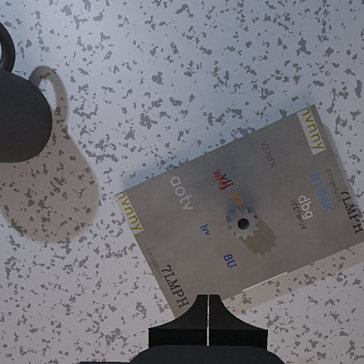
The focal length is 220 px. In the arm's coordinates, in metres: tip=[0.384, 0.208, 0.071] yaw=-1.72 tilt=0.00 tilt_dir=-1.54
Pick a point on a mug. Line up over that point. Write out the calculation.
Mug: pixel (1, 104)
Where the gripper would land: (208, 255)
Offset right in the image: about -0.166 m
Offset up in the image: about 0.138 m
Image right, in the arm's axes = (cos(yaw), sin(yaw)) = (cos(-1.72), sin(-1.72)) = (-0.149, -0.989)
Image up, in the arm's axes = (-sin(yaw), cos(yaw)) = (0.989, -0.149)
Move = offset right * image right + offset up * image up = -0.166 * (-0.149, -0.989) + 0.138 * (0.989, -0.149) = (0.161, 0.144) m
Goal = tip + move = (0.384, 0.208) + (0.161, 0.144) = (0.545, 0.352) m
Length of the move = sqrt(0.161^2 + 0.144^2) = 0.216 m
Lined up to begin with (within 0.02 m)? 0.216 >= 0.02, so no
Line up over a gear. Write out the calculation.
Gear: pixel (243, 226)
Where the gripper would land: (208, 255)
Offset right in the image: about 0.032 m
Offset up in the image: about 0.034 m
Image right, in the arm's axes = (cos(yaw), sin(yaw)) = (cos(-1.72), sin(-1.72)) = (-0.149, -0.989)
Image up, in the arm's axes = (-sin(yaw), cos(yaw)) = (0.989, -0.149)
Move = offset right * image right + offset up * image up = 0.032 * (-0.149, -0.989) + 0.034 * (0.989, -0.149) = (0.029, -0.037) m
Goal = tip + move = (0.384, 0.208) + (0.029, -0.037) = (0.413, 0.171) m
Length of the move = sqrt(0.029^2 + (-0.037)^2) = 0.047 m
Lined up to begin with (within 0.02 m)? 0.047 >= 0.02, so no
